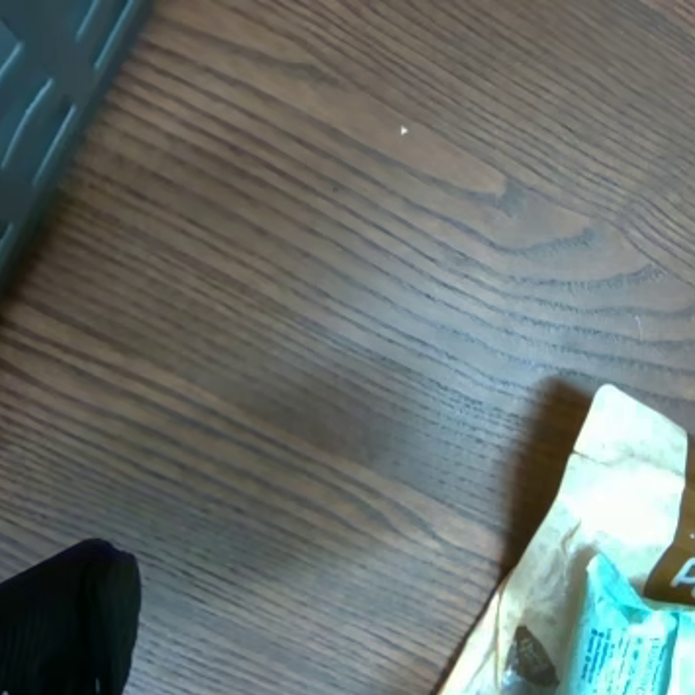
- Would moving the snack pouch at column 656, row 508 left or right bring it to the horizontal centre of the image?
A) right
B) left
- B
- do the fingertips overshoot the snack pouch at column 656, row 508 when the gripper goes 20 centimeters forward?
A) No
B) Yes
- B
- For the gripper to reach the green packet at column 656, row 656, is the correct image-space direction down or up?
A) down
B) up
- A
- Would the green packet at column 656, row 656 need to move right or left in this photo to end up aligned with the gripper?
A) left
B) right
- A
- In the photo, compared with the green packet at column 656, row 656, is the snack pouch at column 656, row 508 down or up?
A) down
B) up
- B
